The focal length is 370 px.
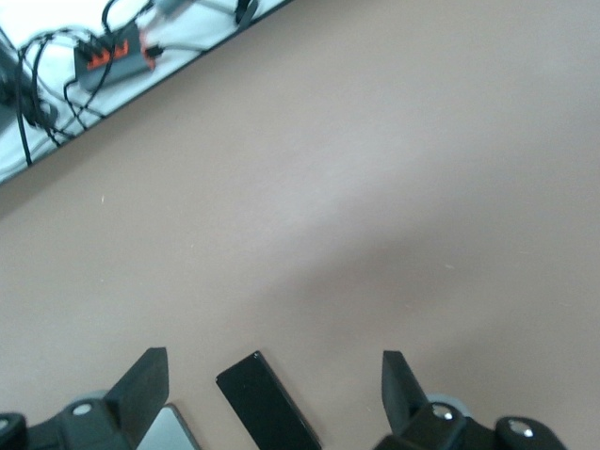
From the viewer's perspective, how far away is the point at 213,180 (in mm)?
479

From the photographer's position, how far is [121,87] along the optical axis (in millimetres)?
486

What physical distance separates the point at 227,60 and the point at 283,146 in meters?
0.134

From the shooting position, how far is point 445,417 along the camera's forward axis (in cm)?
10.0

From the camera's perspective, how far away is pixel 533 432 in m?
0.092

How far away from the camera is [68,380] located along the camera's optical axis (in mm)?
521

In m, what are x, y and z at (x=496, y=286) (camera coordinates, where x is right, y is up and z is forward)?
(0.240, -0.075, 0.440)

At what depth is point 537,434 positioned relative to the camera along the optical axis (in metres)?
0.092

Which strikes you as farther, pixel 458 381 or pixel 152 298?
pixel 152 298

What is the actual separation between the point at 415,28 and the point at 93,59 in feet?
1.354

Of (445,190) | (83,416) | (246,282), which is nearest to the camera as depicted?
(83,416)

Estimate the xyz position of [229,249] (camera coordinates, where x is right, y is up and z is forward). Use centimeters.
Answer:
(-9.3, -3.2, 48.1)

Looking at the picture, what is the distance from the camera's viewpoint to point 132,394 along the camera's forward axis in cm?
11.8

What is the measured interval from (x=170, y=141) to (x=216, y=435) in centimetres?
40.6

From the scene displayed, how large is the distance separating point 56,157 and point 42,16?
0.189 meters

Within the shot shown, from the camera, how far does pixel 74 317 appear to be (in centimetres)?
51.5

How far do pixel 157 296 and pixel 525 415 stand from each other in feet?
1.621

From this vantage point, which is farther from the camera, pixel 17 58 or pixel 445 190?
pixel 17 58

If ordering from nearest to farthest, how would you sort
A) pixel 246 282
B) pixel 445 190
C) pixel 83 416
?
pixel 83 416, pixel 445 190, pixel 246 282

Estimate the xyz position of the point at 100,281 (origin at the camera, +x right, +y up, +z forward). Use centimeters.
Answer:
(-27.8, -8.0, 50.7)

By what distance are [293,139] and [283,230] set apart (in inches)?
4.56

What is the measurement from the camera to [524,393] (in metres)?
0.440

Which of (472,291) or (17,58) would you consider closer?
(472,291)
